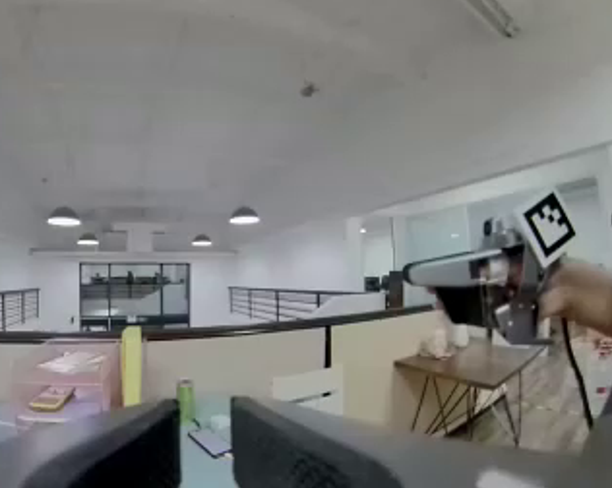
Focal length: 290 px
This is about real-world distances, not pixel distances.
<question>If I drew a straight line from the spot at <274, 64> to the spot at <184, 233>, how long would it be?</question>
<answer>524 cm</answer>
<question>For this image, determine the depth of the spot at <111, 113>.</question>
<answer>305 cm</answer>
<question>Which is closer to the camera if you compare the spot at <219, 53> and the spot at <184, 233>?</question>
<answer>The spot at <219, 53></answer>
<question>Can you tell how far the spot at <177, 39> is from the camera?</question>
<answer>239 cm</answer>
